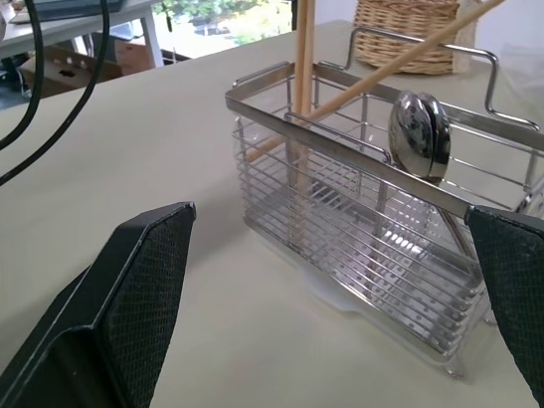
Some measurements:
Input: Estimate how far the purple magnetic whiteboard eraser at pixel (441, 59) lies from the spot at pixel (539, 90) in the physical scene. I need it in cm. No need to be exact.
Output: This photo doesn't show any purple magnetic whiteboard eraser.
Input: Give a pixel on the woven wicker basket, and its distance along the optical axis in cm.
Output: (416, 12), 59 centimeters
